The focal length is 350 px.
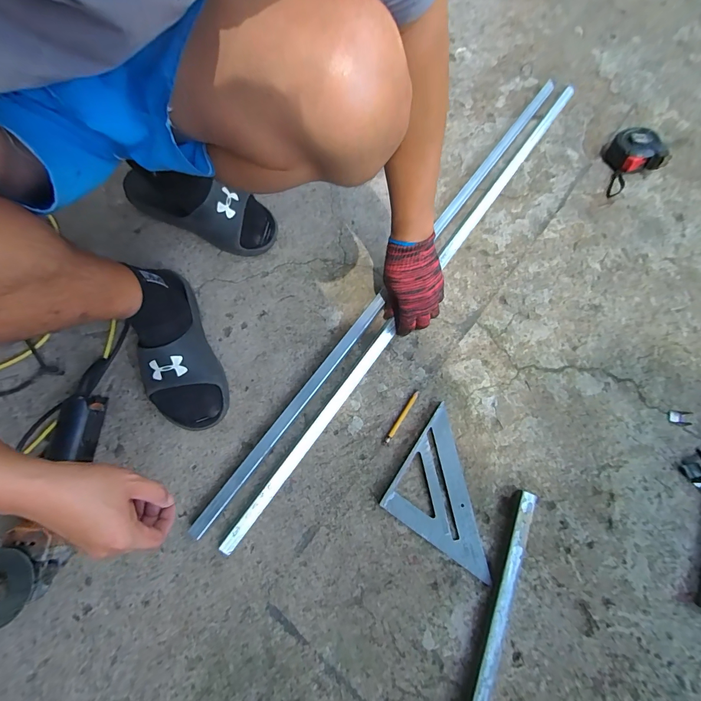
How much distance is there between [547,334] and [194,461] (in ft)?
1.97

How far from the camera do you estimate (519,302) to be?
59.5cm

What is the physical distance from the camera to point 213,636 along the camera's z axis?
463 millimetres

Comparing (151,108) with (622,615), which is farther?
(622,615)

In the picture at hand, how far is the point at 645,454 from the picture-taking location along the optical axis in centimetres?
51.1

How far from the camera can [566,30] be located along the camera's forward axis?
30.42 inches

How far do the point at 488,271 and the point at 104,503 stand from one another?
627mm

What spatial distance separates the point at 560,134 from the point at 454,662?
897mm

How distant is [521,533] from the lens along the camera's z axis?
468mm

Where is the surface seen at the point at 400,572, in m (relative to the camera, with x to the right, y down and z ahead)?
(0.069, 0.305, 0.478)

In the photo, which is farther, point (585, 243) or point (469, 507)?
point (585, 243)

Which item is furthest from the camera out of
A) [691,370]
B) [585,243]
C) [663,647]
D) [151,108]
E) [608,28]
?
[608,28]

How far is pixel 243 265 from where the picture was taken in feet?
2.09

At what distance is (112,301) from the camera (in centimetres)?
41.3

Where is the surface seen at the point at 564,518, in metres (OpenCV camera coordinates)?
(0.302, 0.236, 0.490)

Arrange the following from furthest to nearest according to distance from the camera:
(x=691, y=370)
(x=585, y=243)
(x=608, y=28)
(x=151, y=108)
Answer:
(x=608, y=28)
(x=585, y=243)
(x=691, y=370)
(x=151, y=108)

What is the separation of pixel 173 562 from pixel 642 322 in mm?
812

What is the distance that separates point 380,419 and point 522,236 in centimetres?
41.8

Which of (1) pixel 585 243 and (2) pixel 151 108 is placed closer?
(2) pixel 151 108

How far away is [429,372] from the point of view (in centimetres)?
56.7

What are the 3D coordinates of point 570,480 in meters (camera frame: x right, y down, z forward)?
(0.319, 0.189, 0.505)

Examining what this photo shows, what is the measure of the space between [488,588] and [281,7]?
638 mm

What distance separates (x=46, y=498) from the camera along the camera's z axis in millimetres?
314
